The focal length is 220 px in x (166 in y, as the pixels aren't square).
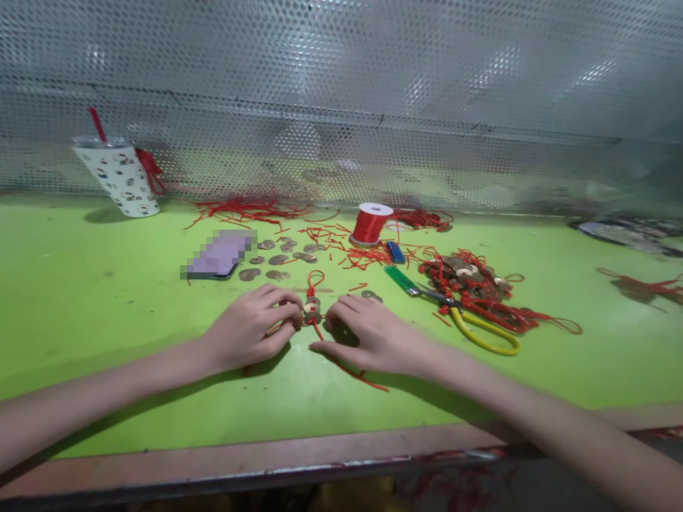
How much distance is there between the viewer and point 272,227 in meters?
0.493

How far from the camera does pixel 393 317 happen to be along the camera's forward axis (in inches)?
10.40

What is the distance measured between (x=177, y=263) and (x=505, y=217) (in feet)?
3.039

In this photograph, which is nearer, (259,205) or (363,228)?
(363,228)

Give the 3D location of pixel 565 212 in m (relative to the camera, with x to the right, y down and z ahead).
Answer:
(0.777, -0.202, 0.871)

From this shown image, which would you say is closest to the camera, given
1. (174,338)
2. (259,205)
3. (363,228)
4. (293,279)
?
(174,338)

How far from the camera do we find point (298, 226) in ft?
1.688

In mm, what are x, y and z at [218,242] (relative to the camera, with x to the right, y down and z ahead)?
(-237, -34, 408)

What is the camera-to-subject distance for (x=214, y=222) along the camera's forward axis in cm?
47.6

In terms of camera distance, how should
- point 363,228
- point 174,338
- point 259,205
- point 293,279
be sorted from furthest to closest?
point 259,205
point 363,228
point 293,279
point 174,338

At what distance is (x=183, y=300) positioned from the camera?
291 mm

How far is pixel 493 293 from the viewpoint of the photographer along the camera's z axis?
1.314 ft

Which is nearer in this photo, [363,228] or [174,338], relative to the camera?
[174,338]

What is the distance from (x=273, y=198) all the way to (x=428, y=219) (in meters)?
0.427

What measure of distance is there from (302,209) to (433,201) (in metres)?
0.466

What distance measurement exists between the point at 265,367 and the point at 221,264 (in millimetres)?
215

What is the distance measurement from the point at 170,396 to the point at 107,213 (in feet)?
1.698

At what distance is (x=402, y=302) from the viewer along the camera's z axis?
0.357 m

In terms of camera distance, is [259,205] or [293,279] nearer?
[293,279]

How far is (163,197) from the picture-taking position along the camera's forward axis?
1.696 feet

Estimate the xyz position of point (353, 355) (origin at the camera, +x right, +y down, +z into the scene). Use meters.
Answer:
(0.012, 0.141, 0.241)

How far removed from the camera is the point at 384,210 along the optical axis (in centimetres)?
45.7

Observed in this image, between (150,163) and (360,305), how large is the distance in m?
0.536
